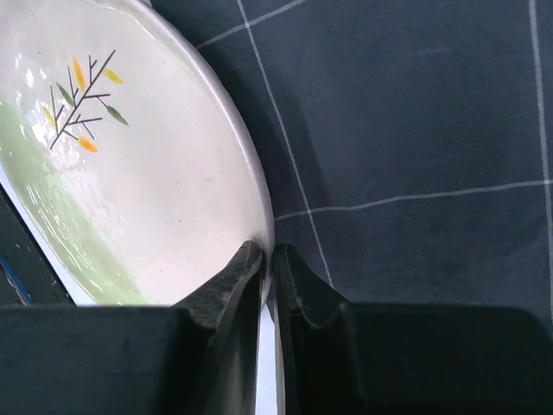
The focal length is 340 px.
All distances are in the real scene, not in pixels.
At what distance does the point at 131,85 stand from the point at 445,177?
14.0 cm

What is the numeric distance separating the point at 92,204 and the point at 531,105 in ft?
0.716

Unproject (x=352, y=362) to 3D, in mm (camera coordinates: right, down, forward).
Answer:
(7, 14, 29)

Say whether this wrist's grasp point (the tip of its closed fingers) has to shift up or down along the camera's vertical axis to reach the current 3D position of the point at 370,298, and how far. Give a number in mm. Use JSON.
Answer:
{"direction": "down", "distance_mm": 30}

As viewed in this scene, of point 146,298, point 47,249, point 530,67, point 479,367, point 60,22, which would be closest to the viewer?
point 479,367

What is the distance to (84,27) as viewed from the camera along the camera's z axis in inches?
5.94

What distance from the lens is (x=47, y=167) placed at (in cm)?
20.8

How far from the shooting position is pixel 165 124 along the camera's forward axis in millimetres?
151

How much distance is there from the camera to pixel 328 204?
161mm

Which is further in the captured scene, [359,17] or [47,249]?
[47,249]

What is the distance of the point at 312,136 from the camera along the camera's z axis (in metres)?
0.149

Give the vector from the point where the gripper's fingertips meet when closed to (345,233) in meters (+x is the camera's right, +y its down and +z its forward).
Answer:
(0.037, -0.005, 0.015)

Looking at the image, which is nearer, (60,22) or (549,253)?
(549,253)

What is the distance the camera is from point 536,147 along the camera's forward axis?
11.9 centimetres

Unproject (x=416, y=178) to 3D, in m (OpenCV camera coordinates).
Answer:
(0.059, -0.011, 0.140)

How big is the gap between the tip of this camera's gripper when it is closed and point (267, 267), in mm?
14

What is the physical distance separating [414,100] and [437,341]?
117mm

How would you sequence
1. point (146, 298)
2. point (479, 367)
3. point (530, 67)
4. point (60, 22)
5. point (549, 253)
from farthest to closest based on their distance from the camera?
point (146, 298)
point (60, 22)
point (549, 253)
point (530, 67)
point (479, 367)

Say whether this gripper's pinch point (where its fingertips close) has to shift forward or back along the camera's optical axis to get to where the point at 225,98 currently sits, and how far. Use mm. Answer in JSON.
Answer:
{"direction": "back", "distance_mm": 24}

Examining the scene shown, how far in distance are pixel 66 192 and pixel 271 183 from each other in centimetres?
13.4

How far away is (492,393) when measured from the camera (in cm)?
2.8

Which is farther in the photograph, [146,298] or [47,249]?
[47,249]

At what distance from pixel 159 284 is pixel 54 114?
11.1cm

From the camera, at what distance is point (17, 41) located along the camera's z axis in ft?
0.581

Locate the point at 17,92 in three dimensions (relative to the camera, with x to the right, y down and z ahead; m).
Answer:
(-0.149, -0.065, 0.195)

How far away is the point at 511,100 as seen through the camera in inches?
4.58

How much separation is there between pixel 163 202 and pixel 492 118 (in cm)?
14.7
